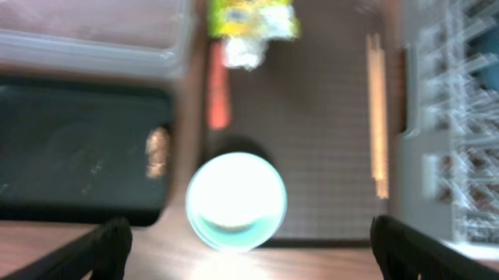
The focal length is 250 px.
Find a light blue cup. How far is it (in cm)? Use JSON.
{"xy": [236, 199], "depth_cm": 35.9}
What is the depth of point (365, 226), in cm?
37.6
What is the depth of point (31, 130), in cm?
35.1
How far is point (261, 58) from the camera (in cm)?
39.8
